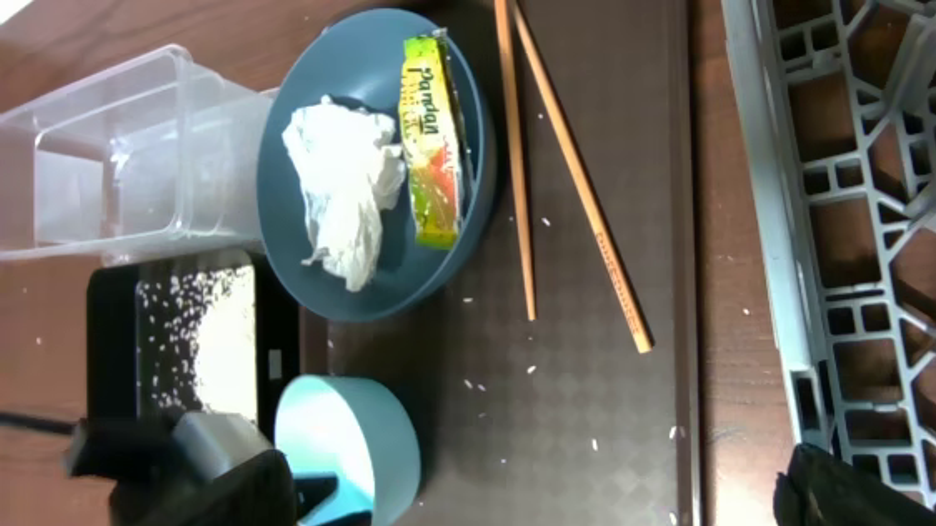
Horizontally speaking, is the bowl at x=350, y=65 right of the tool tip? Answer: No
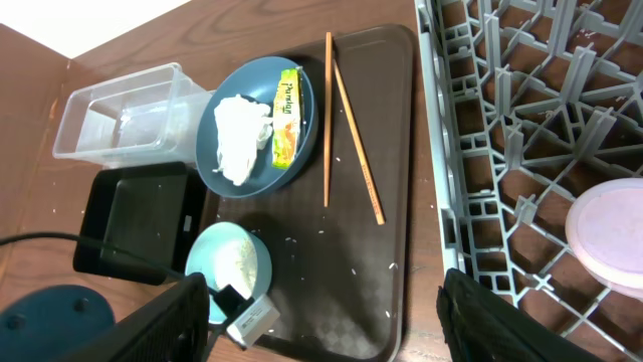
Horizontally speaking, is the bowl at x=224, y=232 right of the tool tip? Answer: No
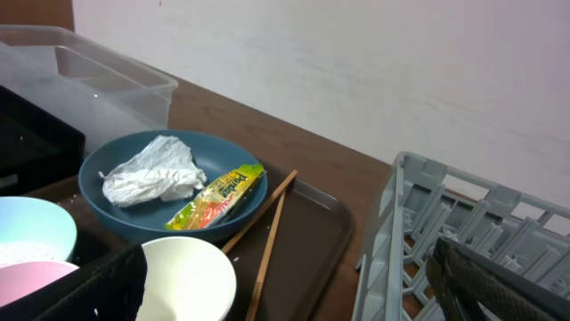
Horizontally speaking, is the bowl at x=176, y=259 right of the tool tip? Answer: No
